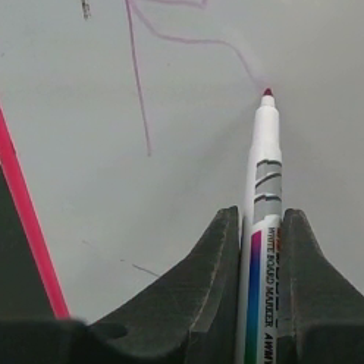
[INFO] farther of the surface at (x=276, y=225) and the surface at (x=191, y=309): the surface at (x=276, y=225)
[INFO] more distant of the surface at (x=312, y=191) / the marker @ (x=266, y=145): the surface at (x=312, y=191)
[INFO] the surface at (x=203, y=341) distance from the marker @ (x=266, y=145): 10.4 centimeters
